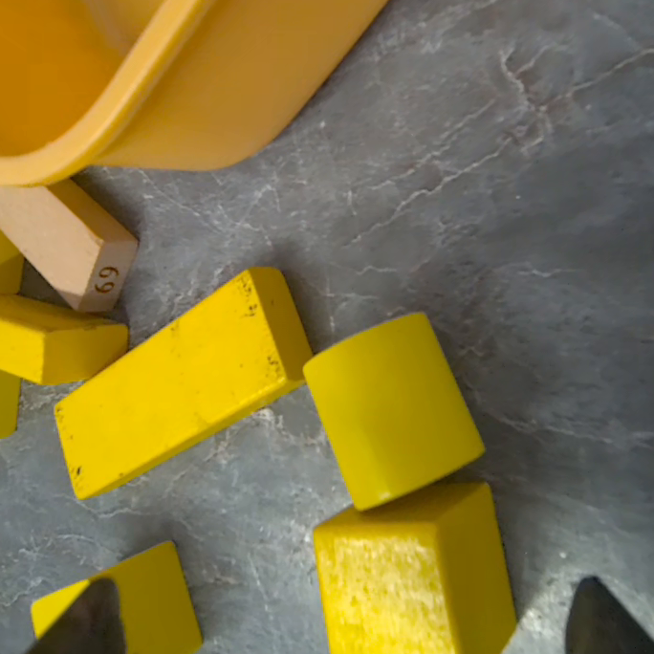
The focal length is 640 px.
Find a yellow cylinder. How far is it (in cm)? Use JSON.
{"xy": [392, 407], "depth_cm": 12.9}
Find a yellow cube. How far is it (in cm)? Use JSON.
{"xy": [414, 592], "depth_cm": 12.1}
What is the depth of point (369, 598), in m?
0.126
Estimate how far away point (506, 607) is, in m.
0.136
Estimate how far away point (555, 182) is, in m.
0.138
